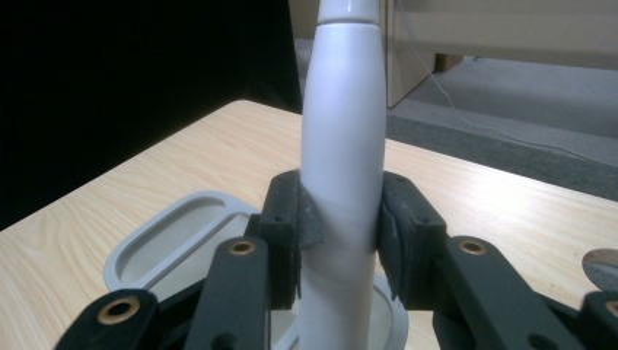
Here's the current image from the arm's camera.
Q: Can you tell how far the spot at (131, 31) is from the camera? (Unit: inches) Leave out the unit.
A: 31.0
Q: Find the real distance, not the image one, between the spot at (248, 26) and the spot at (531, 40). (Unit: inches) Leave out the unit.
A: 43.8
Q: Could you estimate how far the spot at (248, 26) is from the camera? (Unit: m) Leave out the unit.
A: 1.089
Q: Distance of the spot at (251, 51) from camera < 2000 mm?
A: Yes.
